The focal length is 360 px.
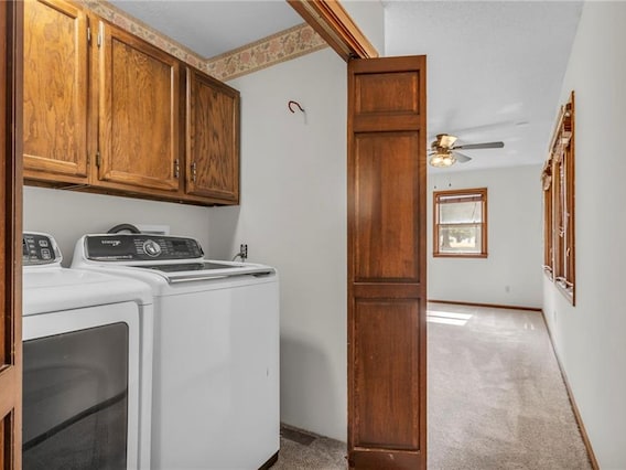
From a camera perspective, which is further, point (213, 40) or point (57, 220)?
point (213, 40)

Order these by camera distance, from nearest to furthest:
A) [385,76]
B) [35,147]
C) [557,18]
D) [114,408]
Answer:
1. [114,408]
2. [35,147]
3. [385,76]
4. [557,18]

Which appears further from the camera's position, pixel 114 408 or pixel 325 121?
pixel 325 121

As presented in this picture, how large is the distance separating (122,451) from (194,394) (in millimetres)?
291

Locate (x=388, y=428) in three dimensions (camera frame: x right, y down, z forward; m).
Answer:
(0.39, 1.00, 1.83)

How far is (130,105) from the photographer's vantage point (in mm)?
1840

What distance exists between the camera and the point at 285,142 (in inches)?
89.4

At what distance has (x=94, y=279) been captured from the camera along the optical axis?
1.29 m

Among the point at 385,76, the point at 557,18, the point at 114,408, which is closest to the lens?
the point at 114,408

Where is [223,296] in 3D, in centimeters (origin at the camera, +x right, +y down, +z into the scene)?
(-39, 27, 156)

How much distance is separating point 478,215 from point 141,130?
6.11 metres

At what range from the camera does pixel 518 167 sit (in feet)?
20.1

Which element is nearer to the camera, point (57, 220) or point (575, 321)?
point (57, 220)

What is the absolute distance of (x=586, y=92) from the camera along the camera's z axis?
2048 mm

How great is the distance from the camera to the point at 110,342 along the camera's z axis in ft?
3.85

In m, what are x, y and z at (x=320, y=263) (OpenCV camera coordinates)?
(0.04, 0.17, 2.16)

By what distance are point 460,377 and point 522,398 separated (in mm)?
500

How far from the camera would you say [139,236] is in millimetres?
1980

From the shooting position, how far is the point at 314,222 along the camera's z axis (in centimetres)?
218

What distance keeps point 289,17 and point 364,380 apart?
212 cm

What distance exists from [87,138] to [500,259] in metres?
6.39

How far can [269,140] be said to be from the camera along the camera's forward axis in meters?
2.35

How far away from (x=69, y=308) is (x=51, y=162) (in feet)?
2.67
